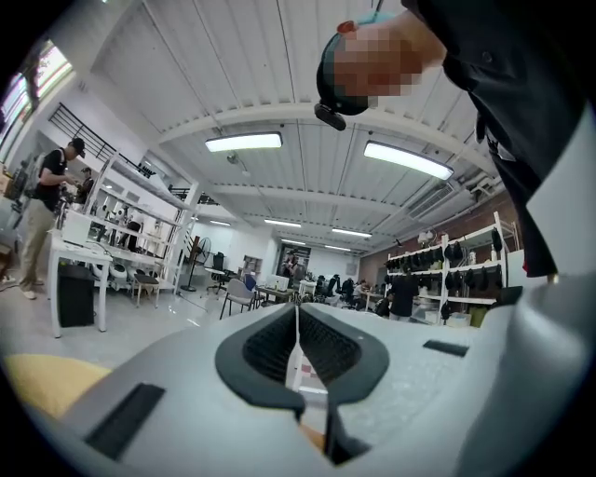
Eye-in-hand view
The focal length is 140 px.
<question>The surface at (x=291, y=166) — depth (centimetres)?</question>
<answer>244.0 centimetres</answer>
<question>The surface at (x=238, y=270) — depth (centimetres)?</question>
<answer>474.6 centimetres</answer>
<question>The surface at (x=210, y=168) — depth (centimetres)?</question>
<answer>278.3 centimetres</answer>
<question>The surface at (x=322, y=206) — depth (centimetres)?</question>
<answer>363.5 centimetres</answer>
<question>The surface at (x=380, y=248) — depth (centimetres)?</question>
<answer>480.2 centimetres</answer>
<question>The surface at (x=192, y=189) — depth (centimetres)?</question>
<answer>298.7 centimetres</answer>
